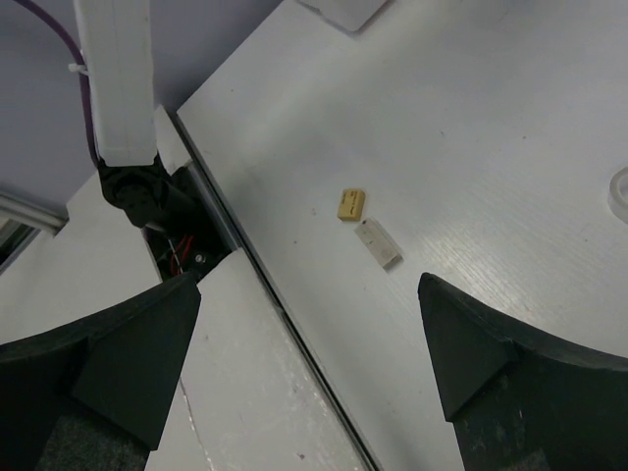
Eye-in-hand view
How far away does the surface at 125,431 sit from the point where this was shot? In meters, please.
0.095 meters
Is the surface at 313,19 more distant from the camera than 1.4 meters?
No
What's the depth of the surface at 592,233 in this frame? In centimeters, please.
29.3 centimeters
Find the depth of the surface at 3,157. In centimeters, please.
63.0 centimeters
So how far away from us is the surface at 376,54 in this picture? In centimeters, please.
48.7 centimeters
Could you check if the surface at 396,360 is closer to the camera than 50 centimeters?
Yes
